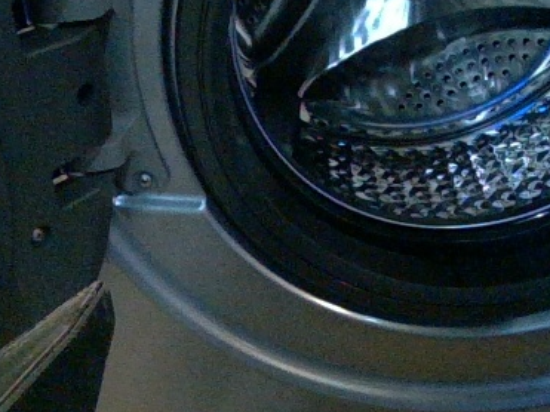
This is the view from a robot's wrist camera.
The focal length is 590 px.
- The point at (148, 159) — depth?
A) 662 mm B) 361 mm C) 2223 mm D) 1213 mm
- B)
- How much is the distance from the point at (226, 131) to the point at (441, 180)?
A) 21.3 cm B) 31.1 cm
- B)
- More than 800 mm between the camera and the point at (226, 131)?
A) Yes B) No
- B)
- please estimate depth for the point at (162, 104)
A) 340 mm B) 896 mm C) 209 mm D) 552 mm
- A)
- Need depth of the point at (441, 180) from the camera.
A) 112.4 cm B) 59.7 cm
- B)
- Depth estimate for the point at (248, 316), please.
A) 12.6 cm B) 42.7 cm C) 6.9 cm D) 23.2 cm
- B)
